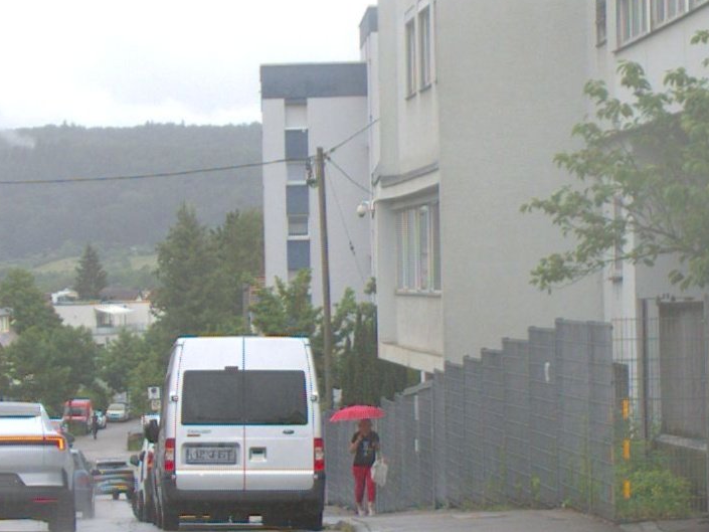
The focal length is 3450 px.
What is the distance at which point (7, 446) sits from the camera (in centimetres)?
3729

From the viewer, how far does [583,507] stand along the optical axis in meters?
39.7

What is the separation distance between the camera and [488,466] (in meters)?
50.8

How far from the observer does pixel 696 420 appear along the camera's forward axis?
39.4 m

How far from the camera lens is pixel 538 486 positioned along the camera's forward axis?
4401 cm

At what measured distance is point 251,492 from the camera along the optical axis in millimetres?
40557

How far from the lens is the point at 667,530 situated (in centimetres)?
3493

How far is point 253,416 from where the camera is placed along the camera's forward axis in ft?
133
